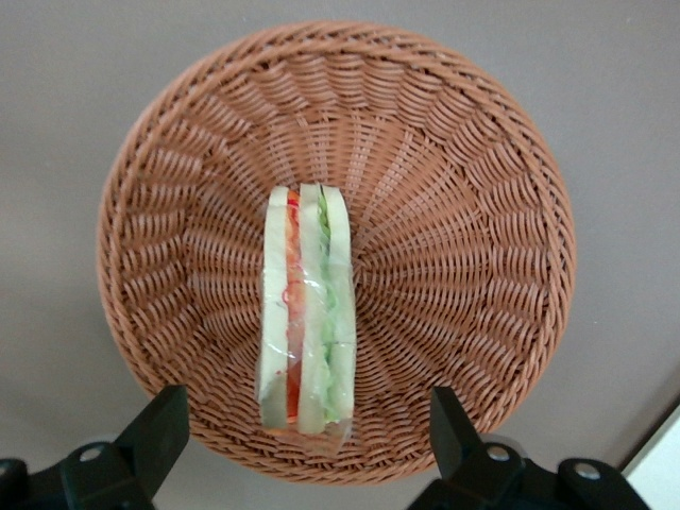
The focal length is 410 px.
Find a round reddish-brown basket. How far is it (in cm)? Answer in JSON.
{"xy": [457, 213], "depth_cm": 28.1}
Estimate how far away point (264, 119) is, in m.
0.269
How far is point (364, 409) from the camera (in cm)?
31.7
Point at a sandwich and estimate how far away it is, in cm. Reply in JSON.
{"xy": [306, 308], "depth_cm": 21.2}
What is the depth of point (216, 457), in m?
0.347
